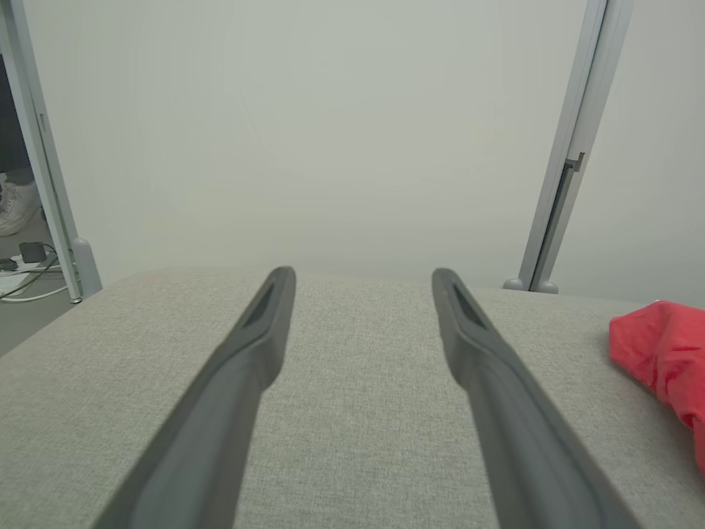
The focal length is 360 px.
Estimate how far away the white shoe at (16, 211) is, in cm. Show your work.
Actual span ≈ 19.5 cm
Edges: (16, 184), (16, 231)
Span in the image = 231 - 184 = 47 px
Depth = focal length × actual span / span in the image = 360 × 19.5 / 47 = 149.4 cm
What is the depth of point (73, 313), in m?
0.381
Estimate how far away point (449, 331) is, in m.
0.088
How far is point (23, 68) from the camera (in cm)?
68.1
